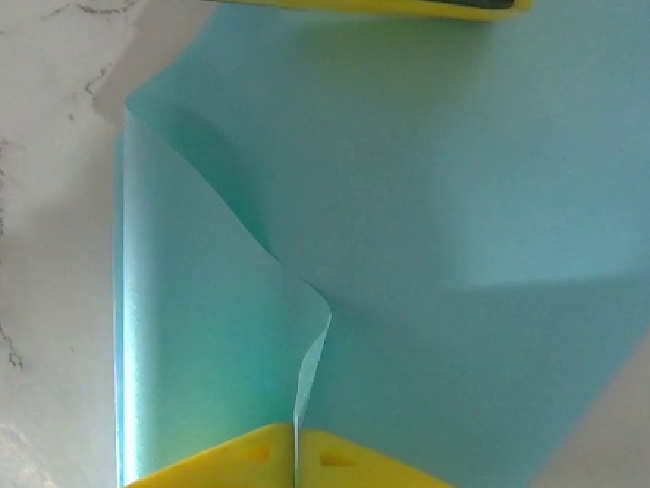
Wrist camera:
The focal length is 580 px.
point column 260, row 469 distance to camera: 7.6 cm.
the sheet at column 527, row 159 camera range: 10.4 cm.
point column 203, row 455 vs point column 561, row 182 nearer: Point column 203, row 455.
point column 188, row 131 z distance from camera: 11.3 cm.
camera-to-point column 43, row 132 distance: 11.7 cm.
